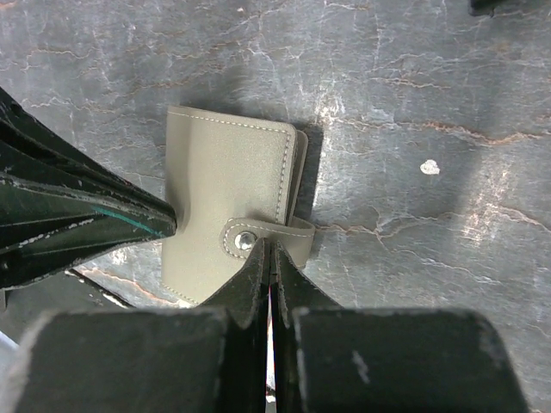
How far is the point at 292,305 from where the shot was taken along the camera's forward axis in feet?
0.260

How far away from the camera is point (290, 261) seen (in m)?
0.114

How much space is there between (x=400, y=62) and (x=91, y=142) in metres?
0.196

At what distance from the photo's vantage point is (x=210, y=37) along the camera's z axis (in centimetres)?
16.9

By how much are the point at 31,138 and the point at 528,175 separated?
0.626 ft

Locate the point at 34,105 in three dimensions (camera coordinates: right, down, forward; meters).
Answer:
(-0.175, -0.075, 0.244)

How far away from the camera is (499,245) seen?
0.433ft

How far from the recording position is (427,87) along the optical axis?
131mm

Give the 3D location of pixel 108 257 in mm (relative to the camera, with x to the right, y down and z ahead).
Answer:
(-121, 36, 244)

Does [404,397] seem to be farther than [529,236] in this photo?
No

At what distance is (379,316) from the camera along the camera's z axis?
34 millimetres

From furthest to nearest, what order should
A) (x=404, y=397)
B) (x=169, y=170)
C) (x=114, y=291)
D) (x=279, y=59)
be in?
(x=114, y=291)
(x=169, y=170)
(x=279, y=59)
(x=404, y=397)

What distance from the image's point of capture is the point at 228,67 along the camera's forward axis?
167 millimetres

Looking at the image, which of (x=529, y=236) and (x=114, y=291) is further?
(x=114, y=291)

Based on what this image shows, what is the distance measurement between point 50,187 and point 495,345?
14.4cm

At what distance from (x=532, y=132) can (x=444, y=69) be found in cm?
3.9

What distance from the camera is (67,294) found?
10.84 inches

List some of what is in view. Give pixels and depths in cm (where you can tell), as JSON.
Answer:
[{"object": "single metal snap stud", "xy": [247, 242]}, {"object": "short strap", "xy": [297, 231], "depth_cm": 15.2}]
